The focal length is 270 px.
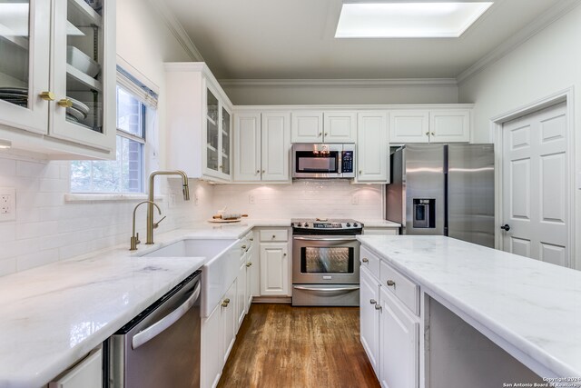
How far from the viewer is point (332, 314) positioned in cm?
280

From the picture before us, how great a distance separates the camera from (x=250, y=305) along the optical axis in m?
2.93

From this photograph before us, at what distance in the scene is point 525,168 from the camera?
2625 millimetres

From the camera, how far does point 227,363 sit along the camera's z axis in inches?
77.2

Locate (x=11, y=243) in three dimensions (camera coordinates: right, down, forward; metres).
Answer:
(-1.10, 0.20, 1.06)

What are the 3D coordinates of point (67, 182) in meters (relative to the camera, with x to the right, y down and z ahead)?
(-1.11, -0.06, 1.35)

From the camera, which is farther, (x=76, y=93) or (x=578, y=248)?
(x=578, y=248)

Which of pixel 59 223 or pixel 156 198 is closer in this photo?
pixel 59 223

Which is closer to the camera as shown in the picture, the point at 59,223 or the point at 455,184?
the point at 59,223

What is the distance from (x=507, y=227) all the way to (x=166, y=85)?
11.7 ft

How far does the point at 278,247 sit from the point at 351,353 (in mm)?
1303

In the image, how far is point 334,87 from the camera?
12.1 feet

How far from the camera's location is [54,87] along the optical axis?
2.78 feet

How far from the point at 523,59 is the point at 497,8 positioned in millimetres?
645

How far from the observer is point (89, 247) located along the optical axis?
147 cm

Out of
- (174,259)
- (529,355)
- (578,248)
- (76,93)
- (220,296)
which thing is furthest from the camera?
(578,248)

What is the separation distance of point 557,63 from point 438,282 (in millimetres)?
2528

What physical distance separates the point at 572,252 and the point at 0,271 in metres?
3.49

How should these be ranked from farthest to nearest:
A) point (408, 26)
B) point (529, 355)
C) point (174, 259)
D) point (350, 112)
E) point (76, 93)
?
point (350, 112) → point (408, 26) → point (174, 259) → point (76, 93) → point (529, 355)

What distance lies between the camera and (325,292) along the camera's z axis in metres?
2.97

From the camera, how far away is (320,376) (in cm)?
183

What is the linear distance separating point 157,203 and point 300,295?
1.79 metres

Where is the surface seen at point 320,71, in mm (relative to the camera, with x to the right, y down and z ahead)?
(382, -1538, 3389)
